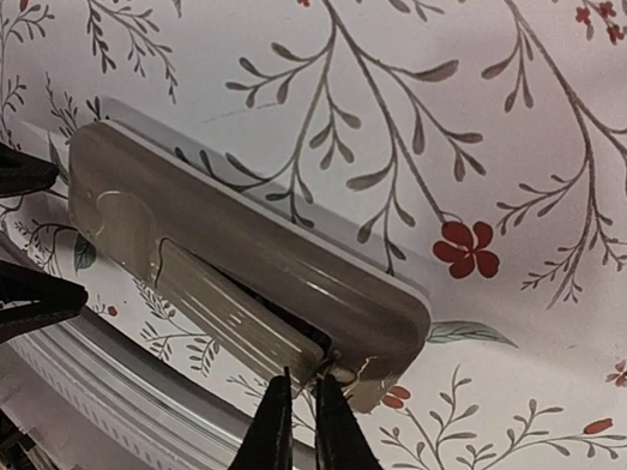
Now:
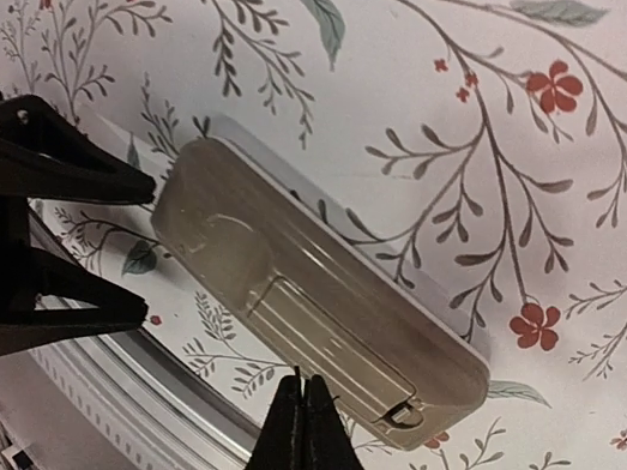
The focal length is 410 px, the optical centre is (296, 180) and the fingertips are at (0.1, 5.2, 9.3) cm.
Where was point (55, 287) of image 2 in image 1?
[10, 291]
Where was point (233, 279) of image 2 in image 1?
[135, 253]
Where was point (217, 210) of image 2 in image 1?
[104, 187]
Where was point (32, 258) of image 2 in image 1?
out of view
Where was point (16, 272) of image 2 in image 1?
out of view
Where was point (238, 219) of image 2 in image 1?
[122, 191]
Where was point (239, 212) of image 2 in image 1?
[122, 184]
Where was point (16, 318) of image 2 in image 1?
out of view
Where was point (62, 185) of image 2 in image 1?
out of view
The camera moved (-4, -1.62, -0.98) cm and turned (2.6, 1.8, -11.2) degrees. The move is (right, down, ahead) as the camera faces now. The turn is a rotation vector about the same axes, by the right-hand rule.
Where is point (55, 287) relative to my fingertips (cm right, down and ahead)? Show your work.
Same point in image 1: (10, 291)
Lens distortion: too large to triangulate
Depth by eye ≈ 16.9 cm
Right of the camera ≈ -11.6 cm
Down from the camera ≈ 5.1 cm
Offset = (right, down, depth) - fingertips = (-11.6, 5.1, 16.9) - (0.1, 5.2, 9.3) = (-11.7, -0.1, 7.6) cm
Between the fingers? no
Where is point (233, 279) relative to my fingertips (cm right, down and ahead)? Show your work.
Same point in image 1: (135, 253)
Lens distortion: too large to triangulate
Depth by eye ≈ 12.8 cm
Right of the camera = (x - centre x) · depth / focal length = (233 - 296) · 12.8 / 410 = -2.0 cm
Down from the camera = (y - centre y) · depth / focal length = (279 - 180) · 12.8 / 410 = 3.1 cm
Offset = (right, down, depth) - fingertips = (-2.0, 3.1, 12.8) - (0.1, 5.2, 9.3) = (-2.1, -2.1, 3.5) cm
Between the fingers? no
